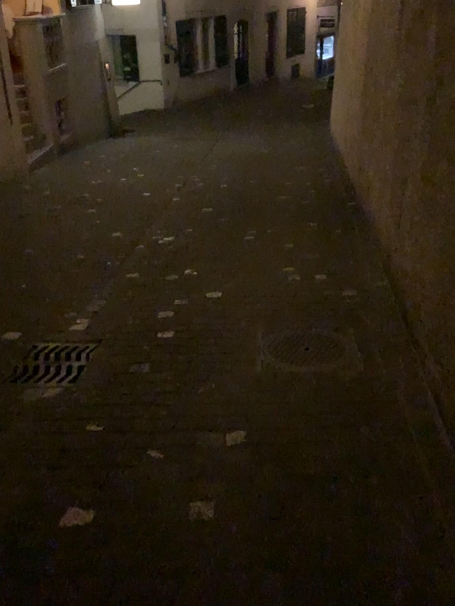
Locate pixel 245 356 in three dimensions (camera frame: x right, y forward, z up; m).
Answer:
(0.09, 3.21, -0.27)

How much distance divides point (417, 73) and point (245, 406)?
6.29ft

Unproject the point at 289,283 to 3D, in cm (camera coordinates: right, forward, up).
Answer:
(42, 417, 13)

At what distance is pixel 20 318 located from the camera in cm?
382

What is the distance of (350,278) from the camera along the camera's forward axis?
4183 mm

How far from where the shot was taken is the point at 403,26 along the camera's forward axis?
370 cm

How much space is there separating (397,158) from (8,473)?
9.28 feet

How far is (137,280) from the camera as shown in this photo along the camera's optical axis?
14.4 ft

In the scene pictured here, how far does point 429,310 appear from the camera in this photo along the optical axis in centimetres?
272

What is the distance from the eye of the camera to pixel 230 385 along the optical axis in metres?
2.92

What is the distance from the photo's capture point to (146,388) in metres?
2.94

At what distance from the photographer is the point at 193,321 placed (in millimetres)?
3673

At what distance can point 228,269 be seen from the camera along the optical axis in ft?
14.8

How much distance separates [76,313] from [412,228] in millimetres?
2071

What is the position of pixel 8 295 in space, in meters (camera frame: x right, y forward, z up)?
(-1.45, 4.18, 0.05)
